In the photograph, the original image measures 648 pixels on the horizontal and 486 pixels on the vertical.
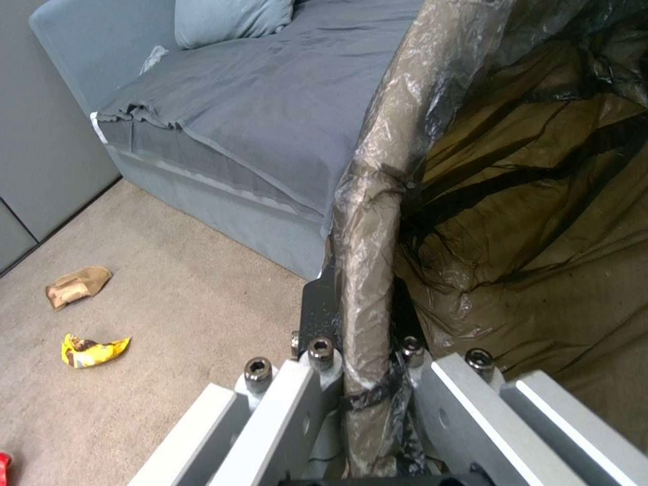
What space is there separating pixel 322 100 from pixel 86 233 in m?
1.11

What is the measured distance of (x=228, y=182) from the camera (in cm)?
64.8

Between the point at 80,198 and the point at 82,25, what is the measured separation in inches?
20.21

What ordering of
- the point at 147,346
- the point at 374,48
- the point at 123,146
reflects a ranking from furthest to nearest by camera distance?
the point at 123,146 → the point at 147,346 → the point at 374,48

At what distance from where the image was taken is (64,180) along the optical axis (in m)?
1.31

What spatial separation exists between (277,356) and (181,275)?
1.256 feet

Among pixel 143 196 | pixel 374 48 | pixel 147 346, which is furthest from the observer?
pixel 143 196

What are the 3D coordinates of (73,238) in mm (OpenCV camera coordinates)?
(-910, -29, 1211)

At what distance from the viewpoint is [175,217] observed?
3.492 ft

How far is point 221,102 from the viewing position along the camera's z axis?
666 millimetres

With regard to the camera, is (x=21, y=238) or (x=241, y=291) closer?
(x=241, y=291)

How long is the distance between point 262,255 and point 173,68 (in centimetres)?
58.9

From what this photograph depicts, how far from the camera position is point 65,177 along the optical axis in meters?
1.31

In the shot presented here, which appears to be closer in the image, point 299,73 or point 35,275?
point 299,73

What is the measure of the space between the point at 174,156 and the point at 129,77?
70.3cm

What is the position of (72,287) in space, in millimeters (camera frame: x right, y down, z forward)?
(-711, 83, 941)

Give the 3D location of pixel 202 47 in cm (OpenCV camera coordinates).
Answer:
(-38.7, -50.0, 108.2)

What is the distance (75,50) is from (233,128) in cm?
97.0

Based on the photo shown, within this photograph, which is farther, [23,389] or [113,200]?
[113,200]

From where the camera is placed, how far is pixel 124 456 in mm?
588

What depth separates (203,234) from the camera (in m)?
0.94

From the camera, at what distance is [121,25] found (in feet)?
3.94

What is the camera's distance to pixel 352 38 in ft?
2.20
